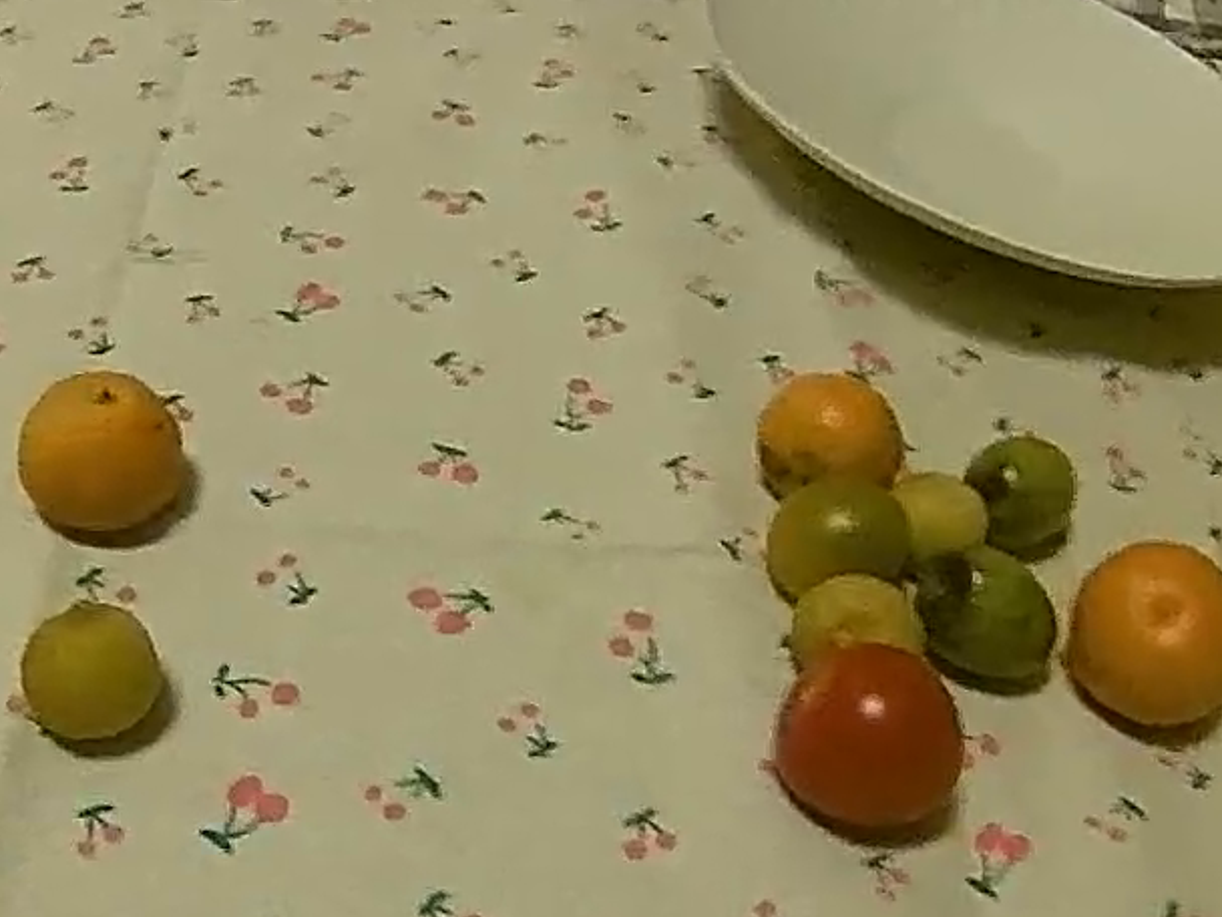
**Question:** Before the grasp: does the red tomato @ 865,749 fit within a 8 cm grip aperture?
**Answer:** yep

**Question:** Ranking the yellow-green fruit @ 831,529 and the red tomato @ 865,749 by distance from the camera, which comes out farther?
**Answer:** the yellow-green fruit

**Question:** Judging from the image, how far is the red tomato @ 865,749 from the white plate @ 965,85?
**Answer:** 32.2 cm

